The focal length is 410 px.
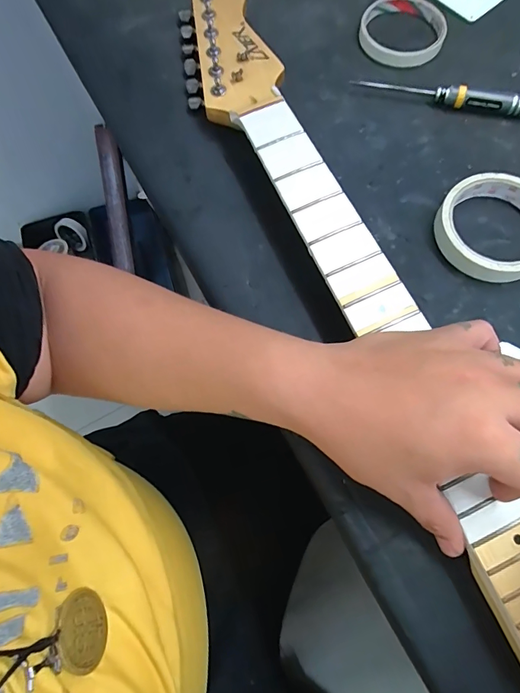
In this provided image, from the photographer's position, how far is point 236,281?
1.114ft

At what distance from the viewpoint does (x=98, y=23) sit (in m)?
0.43

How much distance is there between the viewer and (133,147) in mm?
386

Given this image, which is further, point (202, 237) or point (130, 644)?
point (202, 237)

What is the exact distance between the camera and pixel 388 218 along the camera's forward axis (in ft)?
1.15

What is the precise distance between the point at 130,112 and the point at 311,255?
25.6 centimetres

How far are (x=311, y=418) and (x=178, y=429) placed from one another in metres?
0.34

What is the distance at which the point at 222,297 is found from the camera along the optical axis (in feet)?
1.11

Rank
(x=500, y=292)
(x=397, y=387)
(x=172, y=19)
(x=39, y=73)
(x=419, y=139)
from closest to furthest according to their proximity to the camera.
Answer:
(x=397, y=387) → (x=500, y=292) → (x=419, y=139) → (x=172, y=19) → (x=39, y=73)

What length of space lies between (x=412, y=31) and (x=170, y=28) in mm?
253

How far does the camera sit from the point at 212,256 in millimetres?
350

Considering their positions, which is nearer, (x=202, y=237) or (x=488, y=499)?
(x=488, y=499)

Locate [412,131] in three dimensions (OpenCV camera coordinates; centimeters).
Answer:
(14.2, -20.0, 37.0)

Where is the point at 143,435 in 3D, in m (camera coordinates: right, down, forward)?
(-0.147, 0.112, 0.522)

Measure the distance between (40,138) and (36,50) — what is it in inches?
13.45

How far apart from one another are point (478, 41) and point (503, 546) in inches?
18.30

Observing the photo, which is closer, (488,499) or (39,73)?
(488,499)

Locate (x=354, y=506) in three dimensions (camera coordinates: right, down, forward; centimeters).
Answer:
(6.6, 11.1, 28.3)

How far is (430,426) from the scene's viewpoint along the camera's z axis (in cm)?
20.7

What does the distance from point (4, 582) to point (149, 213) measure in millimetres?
1160

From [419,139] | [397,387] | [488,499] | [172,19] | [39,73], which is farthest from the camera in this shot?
[39,73]

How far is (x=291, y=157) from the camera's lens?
324 mm

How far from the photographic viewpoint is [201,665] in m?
0.34
